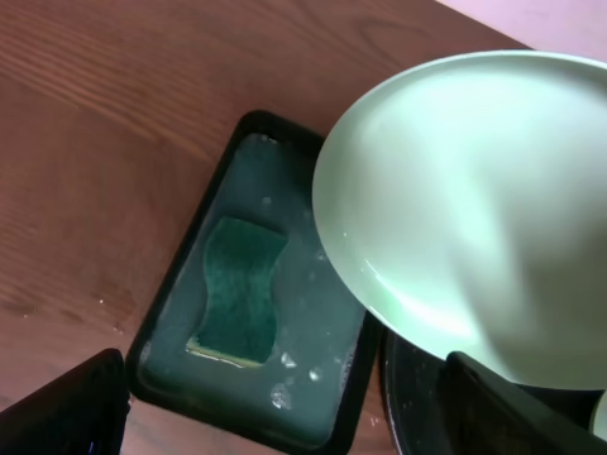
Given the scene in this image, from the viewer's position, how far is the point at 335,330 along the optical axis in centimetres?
37.9

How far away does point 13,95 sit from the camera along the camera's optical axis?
367 mm

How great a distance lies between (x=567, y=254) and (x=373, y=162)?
97mm

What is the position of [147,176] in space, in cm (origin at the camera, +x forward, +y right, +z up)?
(38.0, -14.7, 4.8)

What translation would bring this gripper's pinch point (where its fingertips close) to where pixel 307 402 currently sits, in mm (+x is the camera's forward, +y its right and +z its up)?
(259, 9, -117)

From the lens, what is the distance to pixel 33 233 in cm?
33.7

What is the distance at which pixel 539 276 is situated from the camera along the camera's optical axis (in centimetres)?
20.5

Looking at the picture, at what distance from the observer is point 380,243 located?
0.238 meters

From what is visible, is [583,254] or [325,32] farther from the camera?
[325,32]

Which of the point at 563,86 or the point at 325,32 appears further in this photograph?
the point at 325,32

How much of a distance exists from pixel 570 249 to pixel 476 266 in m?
0.043

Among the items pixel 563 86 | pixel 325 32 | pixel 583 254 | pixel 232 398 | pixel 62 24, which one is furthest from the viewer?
pixel 325 32

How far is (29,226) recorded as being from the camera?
13.29 inches

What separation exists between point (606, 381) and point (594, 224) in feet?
0.267

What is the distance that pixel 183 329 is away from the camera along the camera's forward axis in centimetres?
34.3

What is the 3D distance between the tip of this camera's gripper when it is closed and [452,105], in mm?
123

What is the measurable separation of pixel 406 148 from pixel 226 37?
0.342 metres

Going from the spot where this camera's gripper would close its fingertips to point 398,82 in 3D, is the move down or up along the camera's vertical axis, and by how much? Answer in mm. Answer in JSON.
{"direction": "up", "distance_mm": 89}

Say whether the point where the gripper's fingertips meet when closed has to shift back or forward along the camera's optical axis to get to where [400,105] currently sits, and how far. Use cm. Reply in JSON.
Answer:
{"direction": "forward", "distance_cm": 7.5}

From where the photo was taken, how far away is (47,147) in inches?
14.23

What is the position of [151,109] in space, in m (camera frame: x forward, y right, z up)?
(0.401, -0.152, 0.118)

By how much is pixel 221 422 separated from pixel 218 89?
1.055 ft

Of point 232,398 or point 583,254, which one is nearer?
point 583,254

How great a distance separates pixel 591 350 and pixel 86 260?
0.356 m

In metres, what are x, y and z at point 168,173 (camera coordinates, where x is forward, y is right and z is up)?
(0.386, -0.129, 0.051)

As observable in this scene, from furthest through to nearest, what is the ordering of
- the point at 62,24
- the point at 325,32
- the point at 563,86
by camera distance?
the point at 325,32
the point at 62,24
the point at 563,86

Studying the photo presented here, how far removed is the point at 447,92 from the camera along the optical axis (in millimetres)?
158
